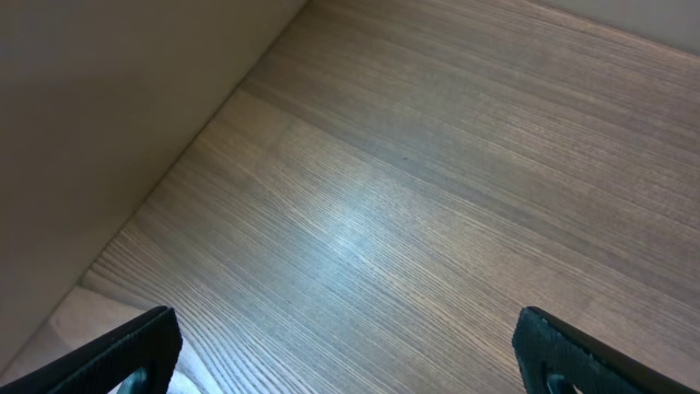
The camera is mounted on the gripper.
[INFO] the surface at 477,22 camera depth: 43.6 cm
[INFO] farther from viewpoint the surface at 397,54 vs the surface at 27,76: the surface at 397,54
[INFO] camera-to-surface at 203,120 distance: 46.3 cm
[INFO] distance camera to the surface at 303,228: 39.6 cm
[INFO] depth to the surface at 195,29: 38.7 cm
[INFO] lens-to-surface at 349,116 distance: 43.0 cm
